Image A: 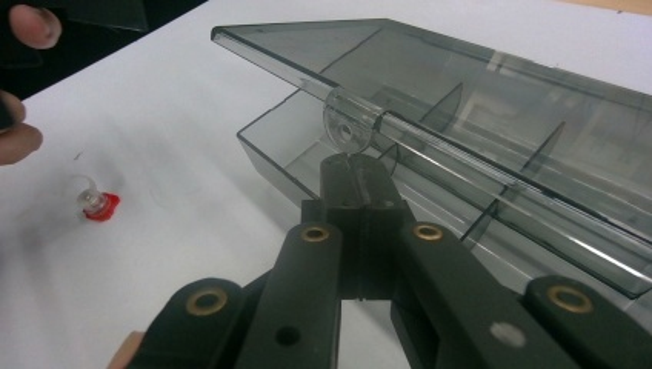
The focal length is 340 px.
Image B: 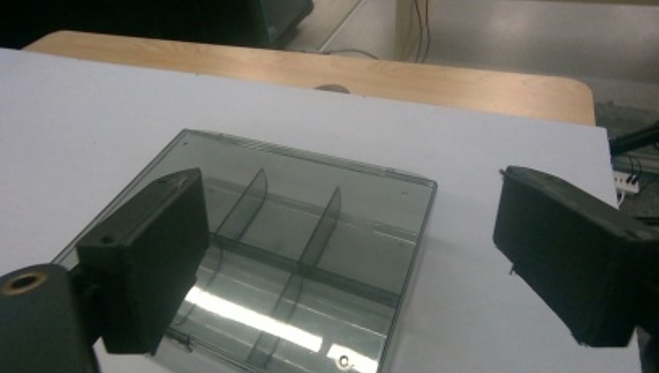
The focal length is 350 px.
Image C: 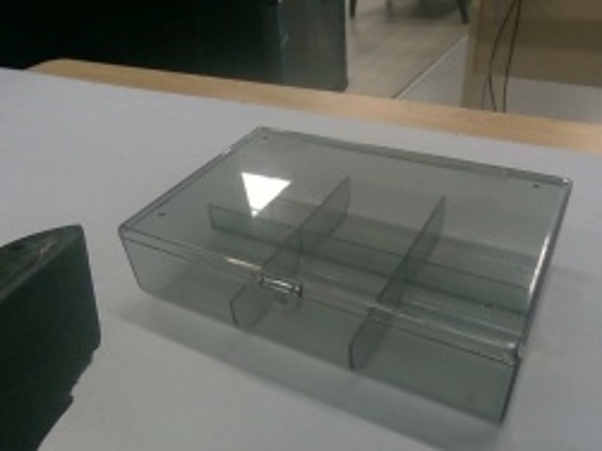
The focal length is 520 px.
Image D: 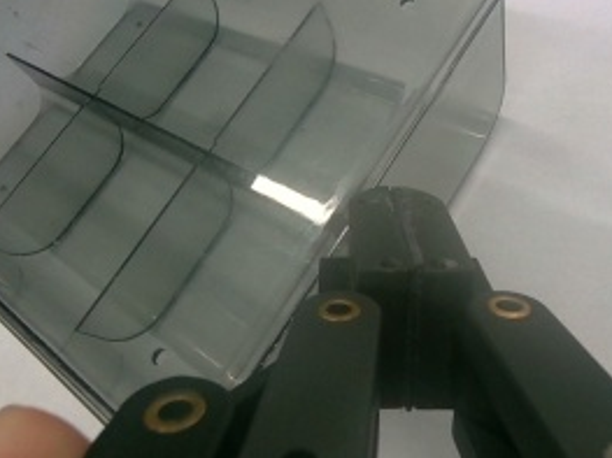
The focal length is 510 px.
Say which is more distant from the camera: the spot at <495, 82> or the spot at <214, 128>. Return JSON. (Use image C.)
{"result": "spot at <495, 82>"}
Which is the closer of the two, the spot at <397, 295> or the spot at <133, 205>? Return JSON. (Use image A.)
{"result": "spot at <397, 295>"}
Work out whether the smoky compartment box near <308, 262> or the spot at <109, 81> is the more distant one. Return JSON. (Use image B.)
{"result": "spot at <109, 81>"}
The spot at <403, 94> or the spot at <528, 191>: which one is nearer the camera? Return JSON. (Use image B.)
{"result": "spot at <528, 191>"}
